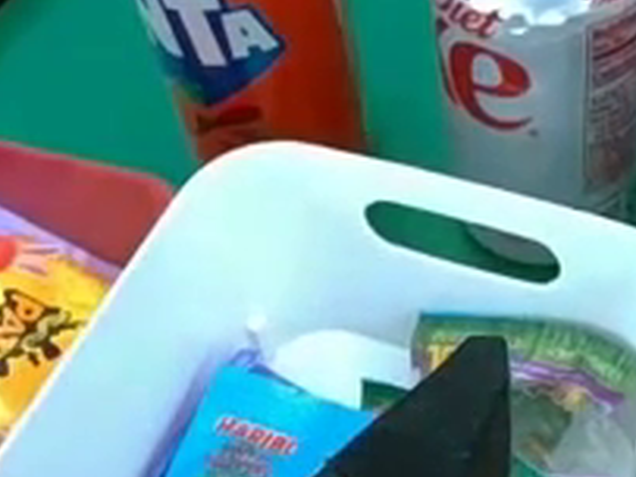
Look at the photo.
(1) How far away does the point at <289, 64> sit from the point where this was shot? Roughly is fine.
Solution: Its depth is about 12 inches.
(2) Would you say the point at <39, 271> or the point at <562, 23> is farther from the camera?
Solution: The point at <39, 271>, by depth.
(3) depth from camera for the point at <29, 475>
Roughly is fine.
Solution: The camera is 10 inches from the point at <29, 475>.
